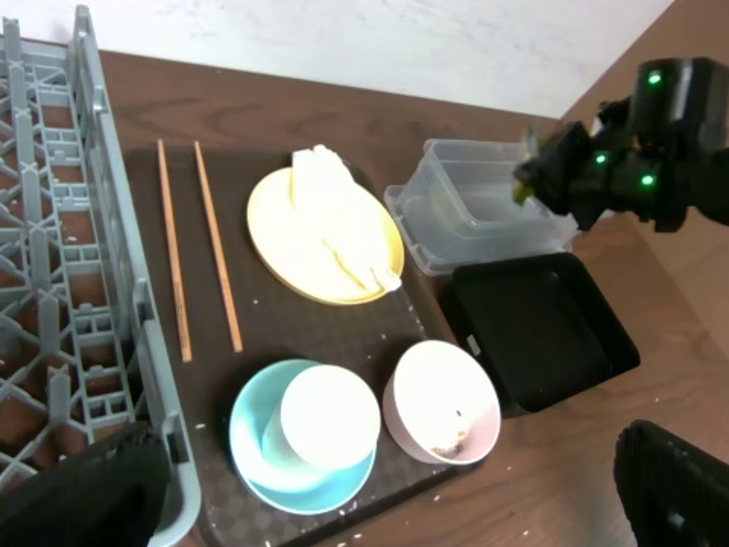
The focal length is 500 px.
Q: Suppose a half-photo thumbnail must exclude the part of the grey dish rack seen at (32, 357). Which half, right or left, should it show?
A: Right.
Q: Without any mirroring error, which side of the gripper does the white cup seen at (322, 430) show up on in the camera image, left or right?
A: Left.
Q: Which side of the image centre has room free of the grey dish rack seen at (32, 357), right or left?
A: Right.
